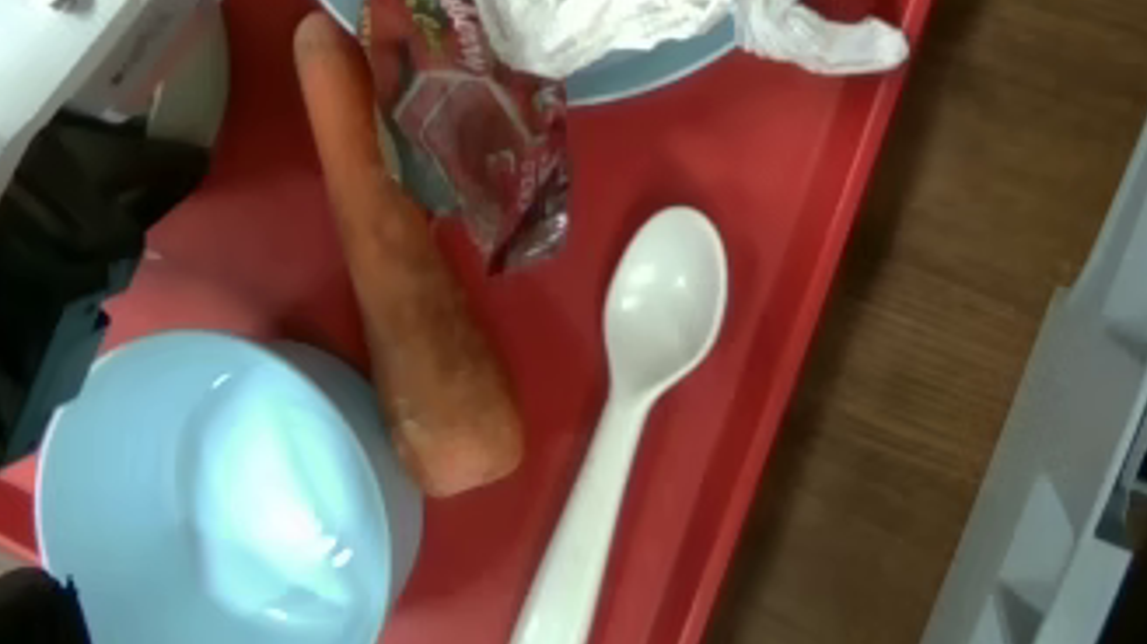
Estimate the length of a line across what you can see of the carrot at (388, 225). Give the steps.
Real size ≈ 14.3 cm
Endpoints: (319, 17), (475, 485)
Size in pixels = √((475 − 319)² + (485 − 17)²) = 493 px
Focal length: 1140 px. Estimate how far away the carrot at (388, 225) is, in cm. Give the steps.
Distance from the camera = focal length × real size / size in pixels = 1140 × 14.3 / 493 = 33.1 cm
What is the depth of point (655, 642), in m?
0.328
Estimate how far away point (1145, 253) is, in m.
0.230
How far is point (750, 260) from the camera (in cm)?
31.7
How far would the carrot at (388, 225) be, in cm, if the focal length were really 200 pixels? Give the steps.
Distance from the camera = focal length × real size / size in pixels = 200 × 14.3 / 493 = 5.8 cm
